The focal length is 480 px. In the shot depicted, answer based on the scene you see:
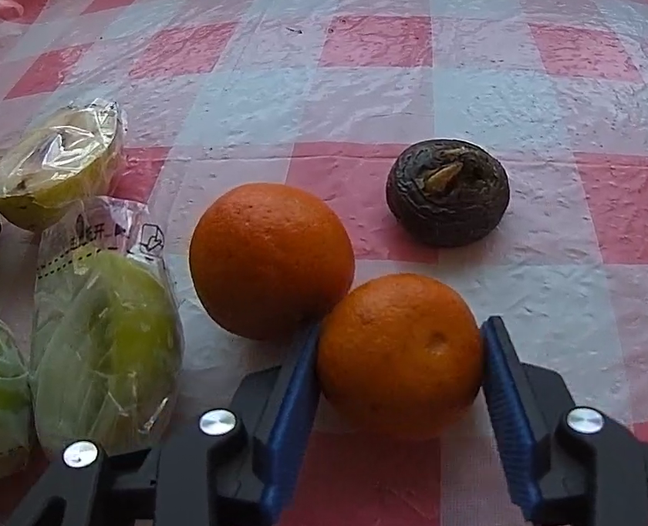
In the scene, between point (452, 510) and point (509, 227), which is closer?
point (452, 510)

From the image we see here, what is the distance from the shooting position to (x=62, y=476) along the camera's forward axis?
0.07 meters

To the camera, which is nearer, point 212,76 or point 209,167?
point 209,167

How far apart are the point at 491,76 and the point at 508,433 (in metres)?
0.18

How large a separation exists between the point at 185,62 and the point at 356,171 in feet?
0.44

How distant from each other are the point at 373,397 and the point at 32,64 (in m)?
0.34

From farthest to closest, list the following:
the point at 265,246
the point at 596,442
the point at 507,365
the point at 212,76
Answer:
the point at 212,76
the point at 265,246
the point at 507,365
the point at 596,442

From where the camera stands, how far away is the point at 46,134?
171mm

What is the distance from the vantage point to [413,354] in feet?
0.33

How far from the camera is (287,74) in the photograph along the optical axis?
22.0cm

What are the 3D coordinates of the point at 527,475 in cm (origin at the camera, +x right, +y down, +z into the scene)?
(3.3, 3.7, 7.0)

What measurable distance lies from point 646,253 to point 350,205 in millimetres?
109

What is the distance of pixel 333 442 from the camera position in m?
0.12

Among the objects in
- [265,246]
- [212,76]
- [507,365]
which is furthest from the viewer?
[212,76]

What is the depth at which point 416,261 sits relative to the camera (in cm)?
15.2

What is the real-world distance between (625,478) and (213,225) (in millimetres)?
105

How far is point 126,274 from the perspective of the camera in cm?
10.3

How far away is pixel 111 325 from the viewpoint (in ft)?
0.33

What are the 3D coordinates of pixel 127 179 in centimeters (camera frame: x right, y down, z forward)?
(-8.7, -3.4, 19.3)

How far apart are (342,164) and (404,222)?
0.145 ft

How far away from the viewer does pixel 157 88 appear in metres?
0.23

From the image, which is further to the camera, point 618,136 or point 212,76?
point 212,76

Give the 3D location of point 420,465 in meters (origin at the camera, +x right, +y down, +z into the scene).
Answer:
(0.024, 0.055, 0.117)
